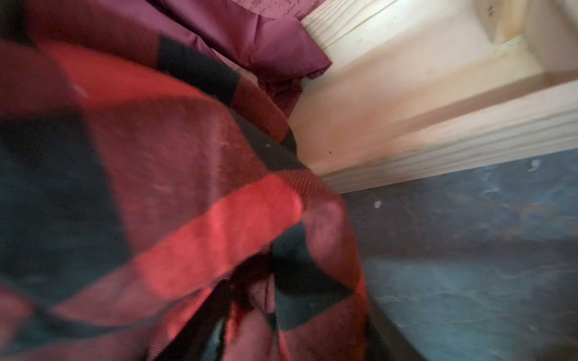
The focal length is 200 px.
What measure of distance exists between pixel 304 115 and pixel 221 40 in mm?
146

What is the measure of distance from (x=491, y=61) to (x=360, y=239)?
0.181m

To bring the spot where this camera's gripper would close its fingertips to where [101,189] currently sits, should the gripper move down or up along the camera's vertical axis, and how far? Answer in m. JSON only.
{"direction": "up", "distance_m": 0.048}

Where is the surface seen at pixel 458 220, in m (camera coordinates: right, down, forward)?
(0.133, 0.031, 0.155)

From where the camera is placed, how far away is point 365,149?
0.165 m

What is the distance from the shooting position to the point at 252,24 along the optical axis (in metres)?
0.311

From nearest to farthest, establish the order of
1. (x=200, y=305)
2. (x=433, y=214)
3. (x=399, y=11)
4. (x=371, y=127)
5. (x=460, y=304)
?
(x=200, y=305) < (x=460, y=304) < (x=433, y=214) < (x=371, y=127) < (x=399, y=11)

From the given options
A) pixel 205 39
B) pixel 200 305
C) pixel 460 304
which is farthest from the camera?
pixel 205 39

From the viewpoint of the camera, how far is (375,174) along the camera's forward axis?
17.7 centimetres

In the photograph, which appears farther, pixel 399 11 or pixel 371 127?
pixel 399 11

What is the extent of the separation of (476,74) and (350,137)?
115 mm

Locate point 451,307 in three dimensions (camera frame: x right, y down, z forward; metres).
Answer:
(0.117, 0.086, 0.142)

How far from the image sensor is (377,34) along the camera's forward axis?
257mm

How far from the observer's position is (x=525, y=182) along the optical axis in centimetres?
13.9

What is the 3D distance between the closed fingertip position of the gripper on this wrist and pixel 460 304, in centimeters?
13.3

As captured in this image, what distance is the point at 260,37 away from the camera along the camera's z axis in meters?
0.294

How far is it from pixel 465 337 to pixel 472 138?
0.122m

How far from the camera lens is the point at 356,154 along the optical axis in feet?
0.554

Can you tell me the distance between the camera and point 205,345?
2.91 inches

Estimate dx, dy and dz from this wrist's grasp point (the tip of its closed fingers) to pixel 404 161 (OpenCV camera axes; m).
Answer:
(0.090, -0.061, 0.059)

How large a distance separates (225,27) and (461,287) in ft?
1.192

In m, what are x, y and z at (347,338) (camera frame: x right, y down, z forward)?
(0.022, 0.055, 0.073)

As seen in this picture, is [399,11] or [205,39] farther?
[205,39]

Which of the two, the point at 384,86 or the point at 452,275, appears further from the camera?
the point at 384,86

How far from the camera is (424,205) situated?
17.2cm

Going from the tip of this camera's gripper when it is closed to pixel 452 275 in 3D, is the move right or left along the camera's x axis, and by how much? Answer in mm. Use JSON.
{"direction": "right", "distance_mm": 121}
